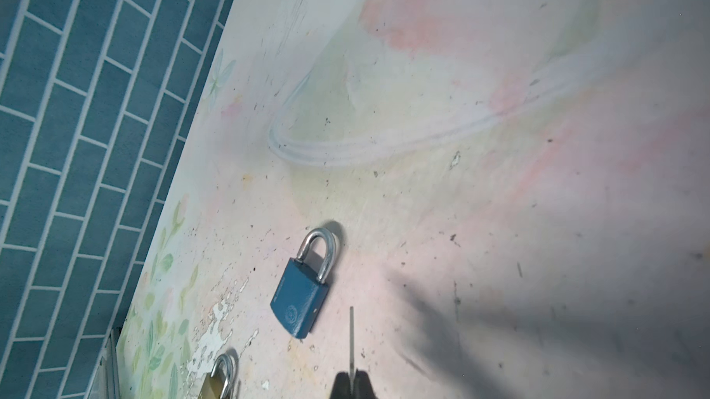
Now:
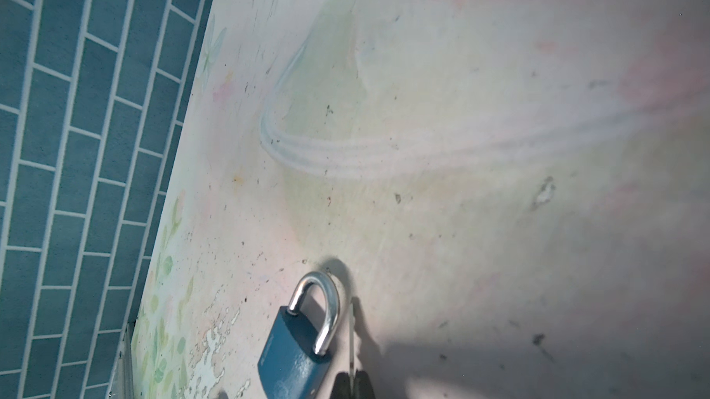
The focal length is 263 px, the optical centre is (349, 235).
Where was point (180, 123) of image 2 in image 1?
[182, 138]
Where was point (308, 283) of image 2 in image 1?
[313, 236]
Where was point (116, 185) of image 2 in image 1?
[116, 191]
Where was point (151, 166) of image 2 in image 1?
[151, 175]
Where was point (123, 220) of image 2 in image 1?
[119, 225]
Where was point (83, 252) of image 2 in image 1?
[77, 254]
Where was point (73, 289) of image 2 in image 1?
[62, 290]
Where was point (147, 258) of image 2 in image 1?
[139, 262]
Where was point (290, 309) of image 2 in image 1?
[298, 258]
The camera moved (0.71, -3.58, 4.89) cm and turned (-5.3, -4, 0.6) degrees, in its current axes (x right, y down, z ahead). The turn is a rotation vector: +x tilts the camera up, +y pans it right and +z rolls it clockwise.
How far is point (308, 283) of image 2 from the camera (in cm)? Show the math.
Same point in image 1: (313, 236)
Lens distortion: small
Without the rotation = (313, 236) rotated by (5.3, 4, -0.6) degrees = (331, 212)
Parallax in y = 212 − 283 = -71 px
Pixels from centre = 212 − 235 = -23 px
Depth = (focal length × move down − pixels from centre × move ahead) ÷ parallax = (263 × (-3.58) − (-23) × 4.89) ÷ (-71) = (-941.54 − (-112.47)) ÷ (-71) = -829.07 ÷ (-71) = 11.7 cm
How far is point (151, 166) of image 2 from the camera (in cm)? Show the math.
Same point in image 1: (151, 175)
Lens distortion: small
Without the rotation = (151, 175) rotated by (5.3, 4, -0.6) degrees = (173, 154)
Parallax in x = 173 − 151 = 22 px
Pixels from centre = 173 − 349 = -176 px
Depth = (focal length × move right − pixels from centre × move ahead) ÷ parallax = (263 × 0.71 − (-176) × 4.89) ÷ 22 = (186.73 − (-860.64)) ÷ 22 = 1047.37 ÷ 22 = 47.6 cm
